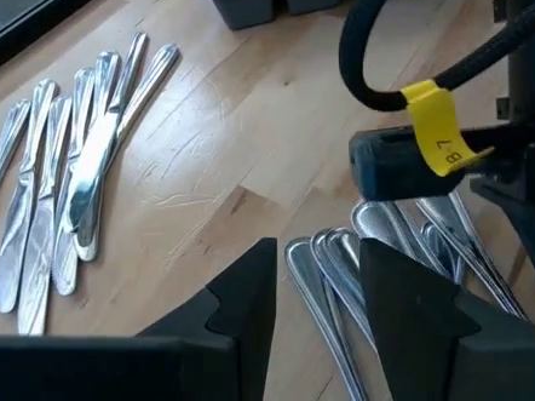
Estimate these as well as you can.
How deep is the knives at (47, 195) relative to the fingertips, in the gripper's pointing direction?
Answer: approx. 15.1 centimeters
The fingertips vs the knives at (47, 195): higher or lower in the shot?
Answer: lower
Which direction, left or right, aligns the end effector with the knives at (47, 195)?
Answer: left
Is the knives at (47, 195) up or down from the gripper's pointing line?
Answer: down
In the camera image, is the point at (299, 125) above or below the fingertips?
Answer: above
